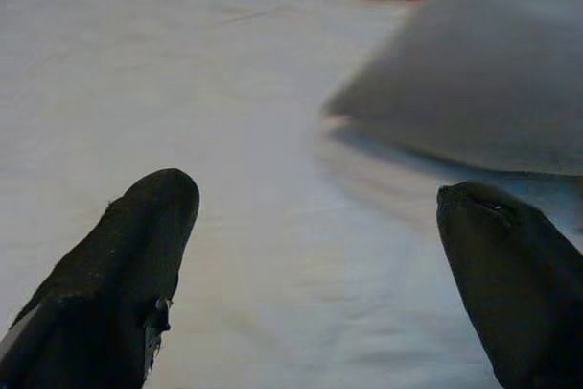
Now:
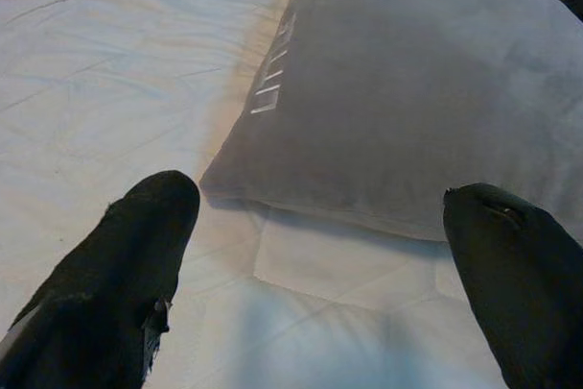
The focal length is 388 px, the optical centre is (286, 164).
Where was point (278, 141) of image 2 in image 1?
[372, 79]
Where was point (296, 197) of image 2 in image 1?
[376, 119]
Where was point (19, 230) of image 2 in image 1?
[198, 123]
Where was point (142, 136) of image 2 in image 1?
[284, 92]
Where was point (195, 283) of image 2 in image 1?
[295, 167]
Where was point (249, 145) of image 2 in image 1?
[353, 83]
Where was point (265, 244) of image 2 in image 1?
[348, 158]
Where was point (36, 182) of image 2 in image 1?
[213, 103]
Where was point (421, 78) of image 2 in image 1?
[475, 41]
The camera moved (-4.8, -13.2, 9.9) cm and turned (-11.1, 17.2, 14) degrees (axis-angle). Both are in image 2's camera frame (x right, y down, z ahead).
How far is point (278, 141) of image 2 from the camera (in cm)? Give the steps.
Match in image 1: (372, 79)
Lens distortion: small
Without the rotation = (372, 79) rotated by (11.1, -17.2, -14) degrees = (223, -8)
Shift in y = -8 - 141 = -149 px
Pixels from centre = -8 - 164 = -172 px
Depth = (focal length × move down - pixels from centre × move ahead) / shift = (388 × (-13.2) - (-172) × 9.9) / (-149) = (-5121.6 - (-1702.8)) / (-149) = -3418.8 / (-149) = 22.9 cm
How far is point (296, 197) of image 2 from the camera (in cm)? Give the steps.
Match in image 1: (376, 119)
Lens distortion: small
Without the rotation = (376, 119) rotated by (11.1, -17.2, -14) degrees = (237, 35)
Shift in y = 35 - 197 = -162 px
Pixels from centre = 35 - 164 = -129 px
Depth = (focal length × move down - pixels from centre × move ahead) / shift = (388 × (-13.2) - (-129) × 9.9) / (-162) = (-5121.6 - (-1277.1)) / (-162) = -3844.5 / (-162) = 23.7 cm
